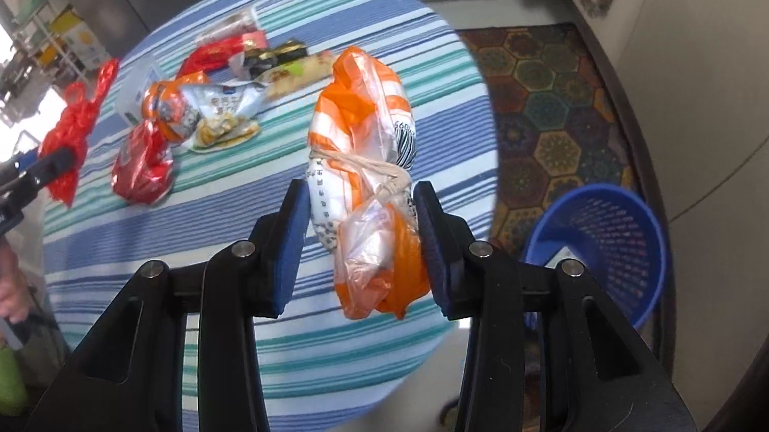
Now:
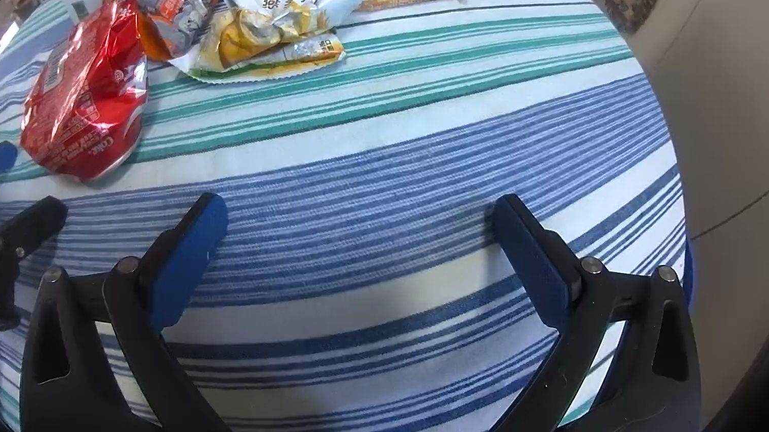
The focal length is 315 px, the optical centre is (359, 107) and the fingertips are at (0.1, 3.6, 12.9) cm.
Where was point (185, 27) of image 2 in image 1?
[187, 124]
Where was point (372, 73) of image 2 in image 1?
[271, 139]
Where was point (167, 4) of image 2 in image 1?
[176, 113]
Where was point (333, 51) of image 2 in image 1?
[251, 130]
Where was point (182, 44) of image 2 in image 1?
[187, 133]
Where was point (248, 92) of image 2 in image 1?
[217, 156]
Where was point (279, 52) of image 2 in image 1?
[227, 135]
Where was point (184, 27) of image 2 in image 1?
[187, 123]
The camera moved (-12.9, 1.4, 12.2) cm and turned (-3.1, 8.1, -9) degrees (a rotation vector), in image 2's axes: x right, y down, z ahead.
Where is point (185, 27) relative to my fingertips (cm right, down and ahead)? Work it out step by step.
Same point in image 1: (187, 124)
Lens distortion: too large to triangulate
Estimated depth ≈ 13.9 cm
Right of the camera ≈ -8.9 cm
Down from the camera ≈ -4.1 cm
From the fingertips = (right, down, depth) - fingertips = (-8.9, -4.1, 13.9) - (0.1, 3.6, 12.9) = (-9.0, -7.7, 1.0) cm
Between the fingers? no
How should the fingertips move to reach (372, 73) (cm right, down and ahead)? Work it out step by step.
Same point in image 1: (271, 139)
Lens distortion: small
Corrected for the turn = (271, 139) rotated by (3.1, -8.1, 9) degrees = (218, 105)
Parallax in x = 218 - 372 = -154 px
Pixels from centre = 218 - 359 = -141 px
Depth = (focal length * move right - pixels from centre * move ahead) / parallax = (315 * (-12.9) - (-141) * 12.2) / (-154) = (-4063.5 - (-1720.2)) / (-154) = -2343.3 / (-154) = 15.2 cm
Right of the camera = (x - centre x) * depth / focal length = (372 - 359) * 15.2 / 315 = 0.6 cm
Down from the camera = (y - centre y) * depth / focal length = (73 - 107) * 15.2 / 315 = -1.6 cm
From the fingertips = (right, down, depth) - fingertips = (0.6, -1.6, 15.2) - (0.1, 3.6, 12.9) = (0.5, -5.2, 2.3) cm
Between the fingers? no
